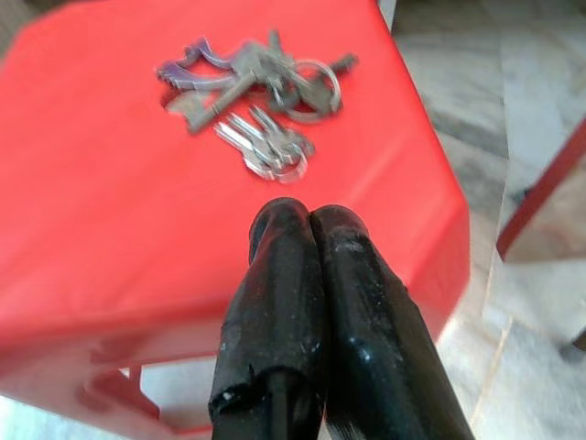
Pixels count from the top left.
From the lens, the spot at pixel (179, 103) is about 20.5 centimeters away.
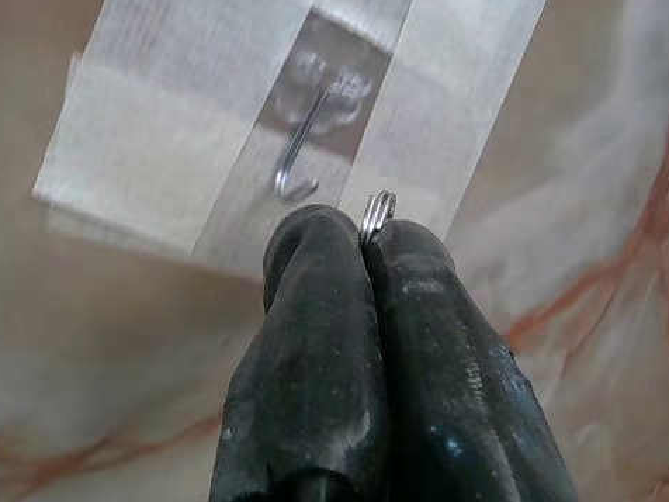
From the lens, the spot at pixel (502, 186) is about 14.9 centimeters away.
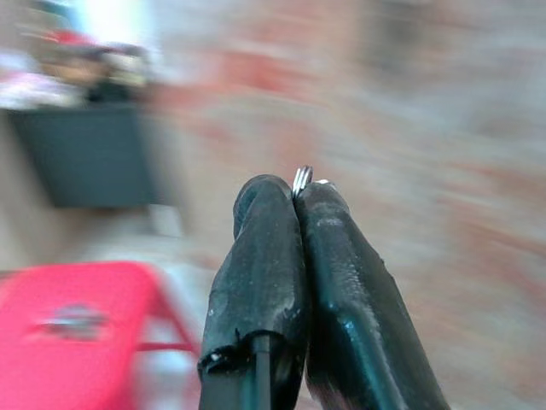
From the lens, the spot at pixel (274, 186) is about 8.3 centimeters away.
